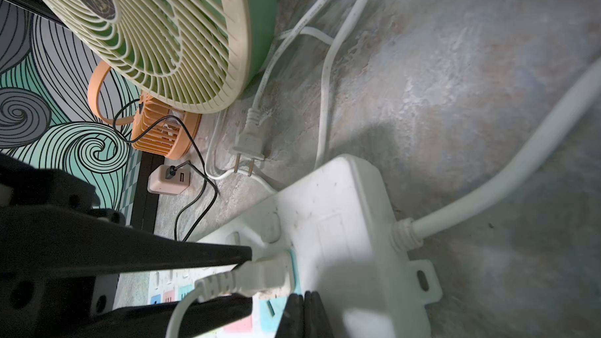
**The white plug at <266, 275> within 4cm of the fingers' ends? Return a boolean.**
true

